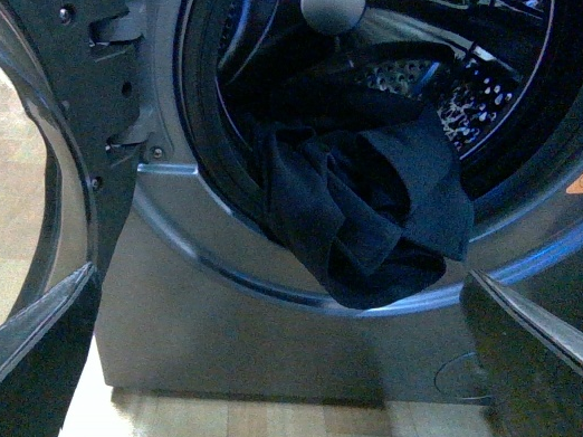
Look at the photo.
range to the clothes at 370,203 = 16 inches
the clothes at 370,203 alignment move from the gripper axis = 5 inches right, 6 inches down
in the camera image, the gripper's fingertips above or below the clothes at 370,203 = below
